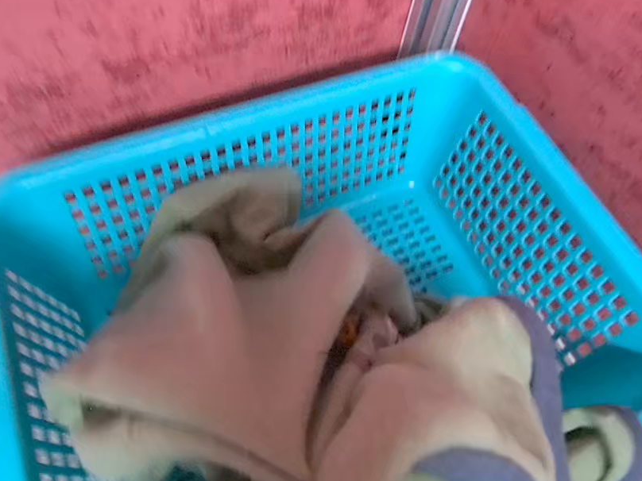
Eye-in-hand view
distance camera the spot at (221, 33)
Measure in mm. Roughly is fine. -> 359
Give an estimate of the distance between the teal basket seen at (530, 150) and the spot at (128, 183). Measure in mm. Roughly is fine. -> 264
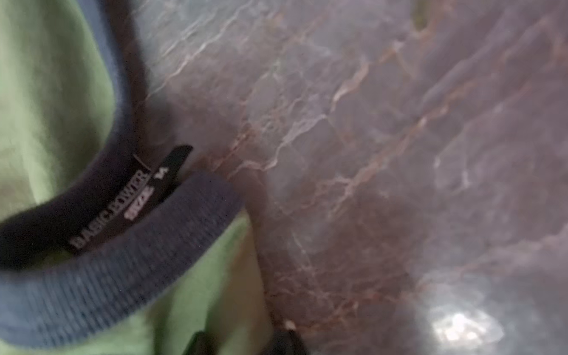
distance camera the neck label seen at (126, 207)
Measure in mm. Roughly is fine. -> 87
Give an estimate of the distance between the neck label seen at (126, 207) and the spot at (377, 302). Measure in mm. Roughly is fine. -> 85
